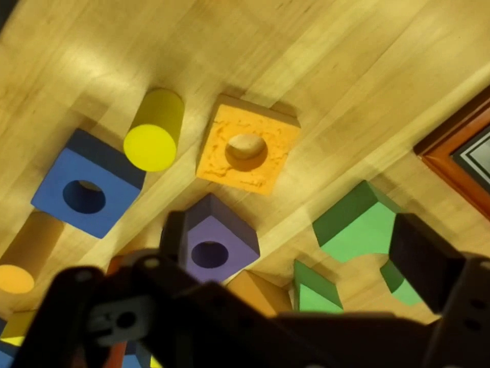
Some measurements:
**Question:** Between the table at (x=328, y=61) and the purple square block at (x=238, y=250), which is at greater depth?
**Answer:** The purple square block

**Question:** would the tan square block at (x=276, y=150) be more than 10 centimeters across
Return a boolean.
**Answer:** False

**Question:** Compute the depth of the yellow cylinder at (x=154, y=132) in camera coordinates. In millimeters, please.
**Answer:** 261 millimeters

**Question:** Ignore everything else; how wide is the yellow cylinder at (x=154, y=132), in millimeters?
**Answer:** 36 millimeters

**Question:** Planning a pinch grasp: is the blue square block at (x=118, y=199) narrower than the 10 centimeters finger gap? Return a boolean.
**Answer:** True

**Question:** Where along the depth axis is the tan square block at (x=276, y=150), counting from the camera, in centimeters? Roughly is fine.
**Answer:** 33 centimeters

